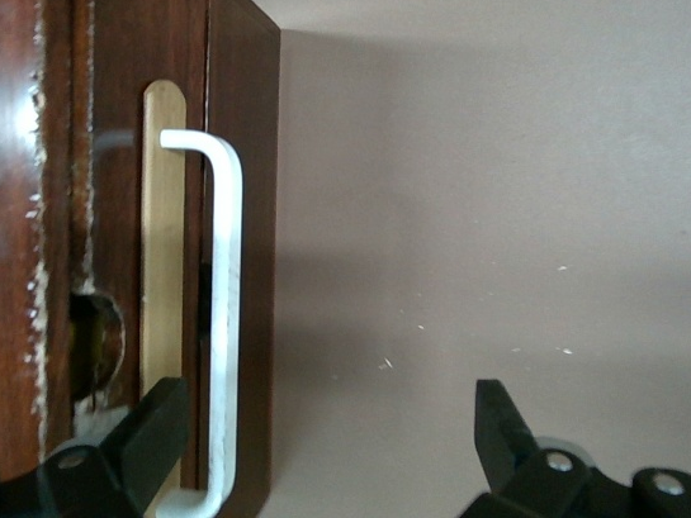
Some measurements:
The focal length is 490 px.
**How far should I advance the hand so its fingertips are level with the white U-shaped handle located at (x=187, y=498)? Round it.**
0.04 metres or so.

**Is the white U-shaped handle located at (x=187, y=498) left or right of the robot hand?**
I'm going with left.

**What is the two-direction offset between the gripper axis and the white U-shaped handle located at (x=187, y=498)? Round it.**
Move the gripper 0.06 metres left and 0.06 metres down.

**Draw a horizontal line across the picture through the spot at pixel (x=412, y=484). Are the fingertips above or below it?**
In the picture, the fingertips are above the spot at pixel (x=412, y=484).

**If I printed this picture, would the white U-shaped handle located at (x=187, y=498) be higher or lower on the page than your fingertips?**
In the picture, the white U-shaped handle located at (x=187, y=498) appears lower than the fingertips.

